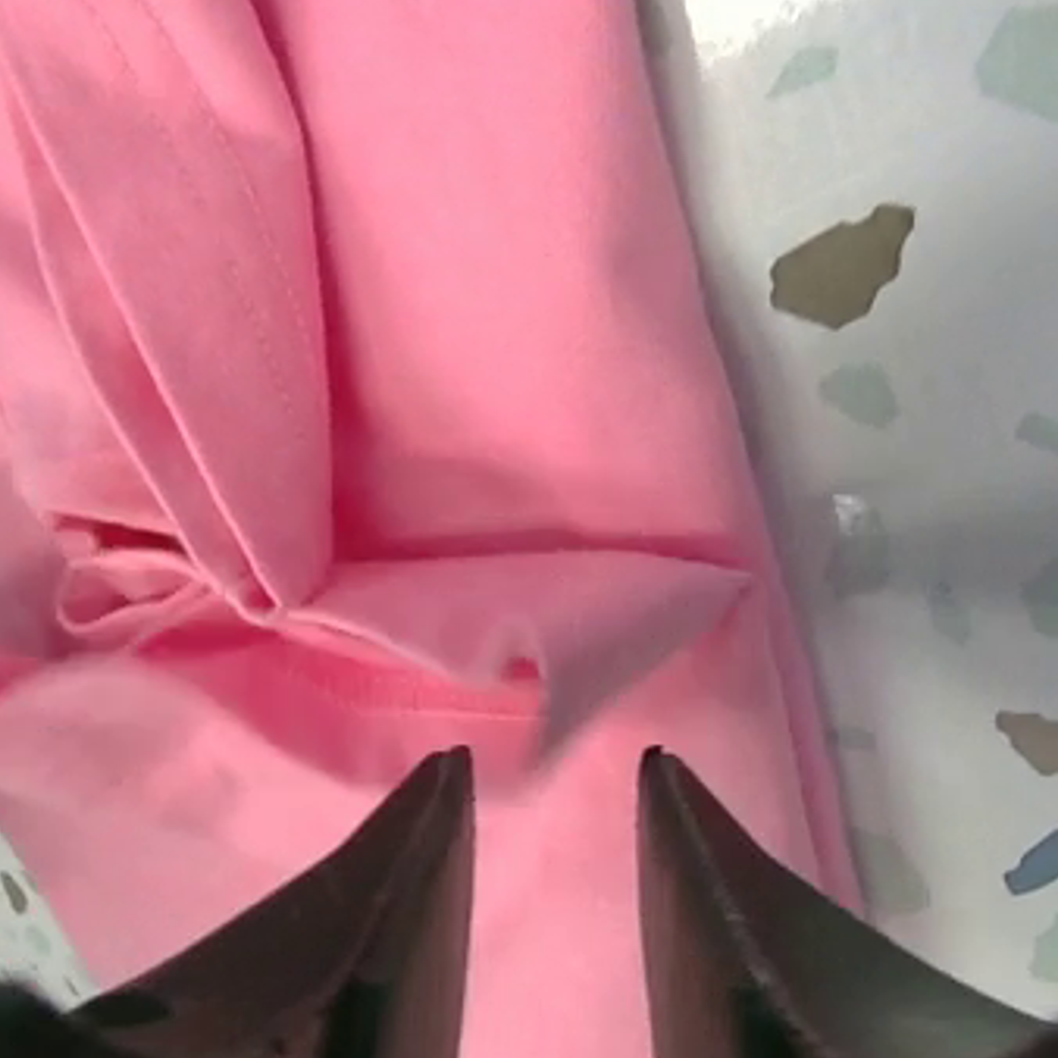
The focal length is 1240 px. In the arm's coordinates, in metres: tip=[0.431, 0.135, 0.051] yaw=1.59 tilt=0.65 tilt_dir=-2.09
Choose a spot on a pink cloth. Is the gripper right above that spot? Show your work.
Pink cloth: pixel (195, 223)
Where the gripper would land: (669, 662)
Offset right in the image ≈ -0.068 m
Offset up in the image ≈ 0.053 m
Image right, in the arm's axes = (cos(yaw), sin(yaw)) = (cos(1.59), sin(1.59)) = (-0.019, 1.000)
Image up, in the arm's axes = (-sin(yaw), cos(yaw)) = (-1.000, -0.019)
Move = offset right * image right + offset up * image up = -0.068 * (-0.019, 1.000) + 0.053 * (-1.000, -0.019) = (-0.052, -0.069) m
Target = tip + move = (0.431, 0.135) + (-0.052, -0.069) = (0.379, 0.066) m
Distance to move = sqrt((-0.052)^2 + (-0.069)^2) = 0.086 m
Lined up (within 0.02 m)? 0.086 >= 0.02, so no
